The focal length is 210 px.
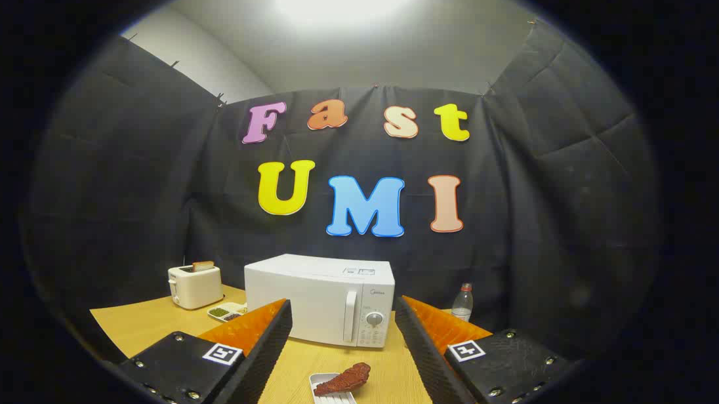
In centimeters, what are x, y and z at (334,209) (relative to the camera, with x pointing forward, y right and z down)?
(94.6, -10.8, 3.8)

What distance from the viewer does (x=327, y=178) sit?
0.99 m

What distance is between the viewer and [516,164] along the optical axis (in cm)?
82.5

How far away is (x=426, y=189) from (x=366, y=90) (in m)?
0.77

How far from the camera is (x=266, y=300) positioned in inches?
18.48

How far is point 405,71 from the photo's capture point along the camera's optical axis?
1891 millimetres

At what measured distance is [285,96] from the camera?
115.7 centimetres

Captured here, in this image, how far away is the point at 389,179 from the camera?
964 millimetres

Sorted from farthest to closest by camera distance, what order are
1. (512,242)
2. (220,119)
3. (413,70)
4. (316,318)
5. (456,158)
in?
1. (413,70)
2. (220,119)
3. (456,158)
4. (512,242)
5. (316,318)

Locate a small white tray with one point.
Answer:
(335,401)

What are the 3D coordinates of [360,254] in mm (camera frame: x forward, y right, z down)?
(891, 6, 257)

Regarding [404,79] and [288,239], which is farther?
[404,79]

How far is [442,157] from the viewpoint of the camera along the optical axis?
3.206 feet

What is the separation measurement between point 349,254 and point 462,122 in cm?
98.8

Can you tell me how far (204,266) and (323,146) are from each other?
82.4 centimetres

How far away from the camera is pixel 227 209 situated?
97.5cm

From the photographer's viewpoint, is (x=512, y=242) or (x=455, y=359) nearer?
(x=455, y=359)

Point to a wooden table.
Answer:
(136, 328)

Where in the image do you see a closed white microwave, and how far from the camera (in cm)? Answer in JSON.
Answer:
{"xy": [321, 297], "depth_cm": 45.5}

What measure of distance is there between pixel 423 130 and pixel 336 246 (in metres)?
0.78
